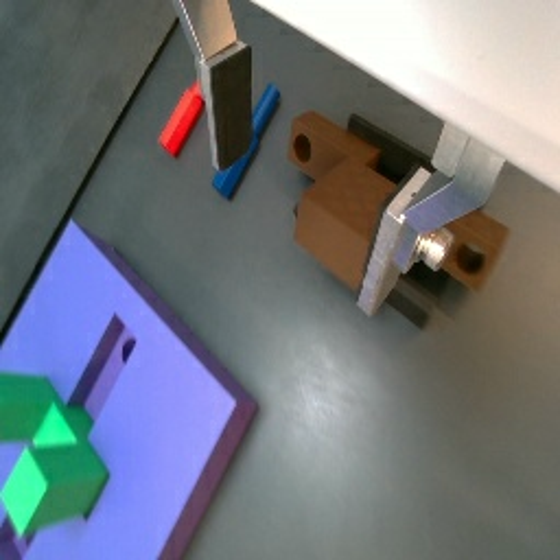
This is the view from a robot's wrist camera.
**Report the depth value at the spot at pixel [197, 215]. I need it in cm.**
Looks like 36.6 cm.

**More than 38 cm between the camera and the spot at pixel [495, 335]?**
No

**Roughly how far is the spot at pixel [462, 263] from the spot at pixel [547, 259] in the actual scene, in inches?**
Close to 2.8 in.

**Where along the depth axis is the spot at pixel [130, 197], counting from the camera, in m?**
The depth is 0.400 m.

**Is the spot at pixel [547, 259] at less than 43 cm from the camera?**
Yes

